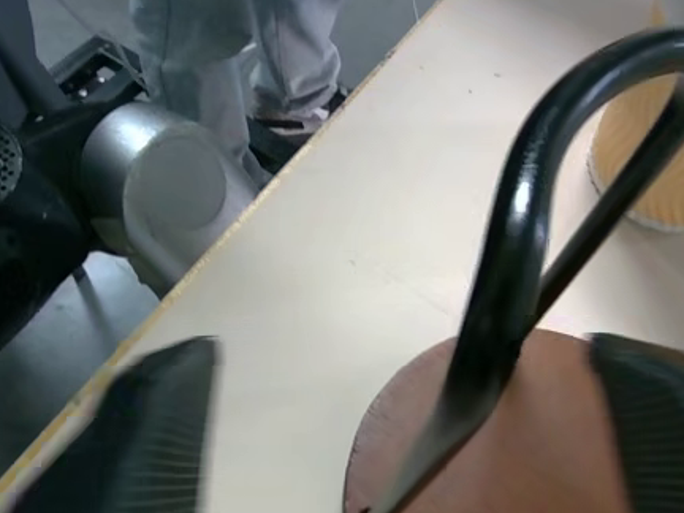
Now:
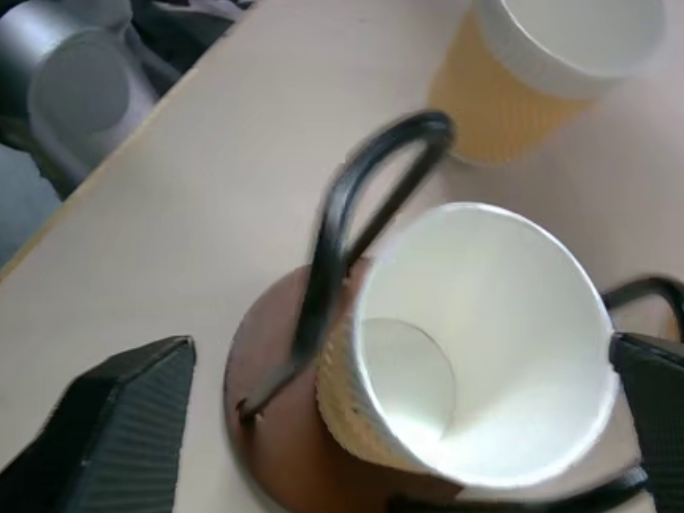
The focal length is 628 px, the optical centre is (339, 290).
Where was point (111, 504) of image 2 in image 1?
on the gripper
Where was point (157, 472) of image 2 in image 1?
on the gripper
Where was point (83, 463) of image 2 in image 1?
on the gripper
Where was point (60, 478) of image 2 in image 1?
on the gripper
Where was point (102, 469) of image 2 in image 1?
on the gripper
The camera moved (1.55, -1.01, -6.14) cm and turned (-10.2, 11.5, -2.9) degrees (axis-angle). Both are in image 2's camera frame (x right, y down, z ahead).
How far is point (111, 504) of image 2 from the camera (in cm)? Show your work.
Same point in image 1: it moves with the camera, so can't triangulate
Depth by eye ≈ 6.8 cm
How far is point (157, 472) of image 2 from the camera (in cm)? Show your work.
Same point in image 1: it moves with the camera, so can't triangulate
Depth by eye ≈ 8.2 cm
